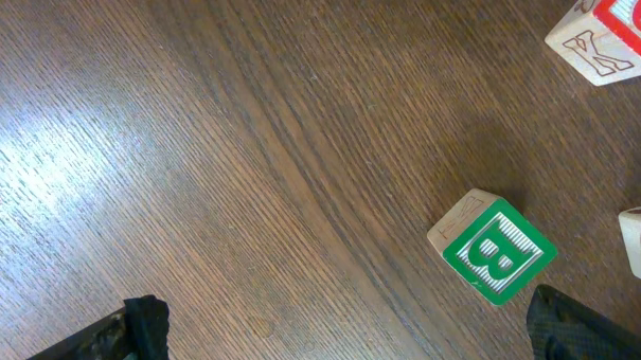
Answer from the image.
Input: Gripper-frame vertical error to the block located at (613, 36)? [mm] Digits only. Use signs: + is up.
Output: 69
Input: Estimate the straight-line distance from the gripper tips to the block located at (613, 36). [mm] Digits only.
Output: 132
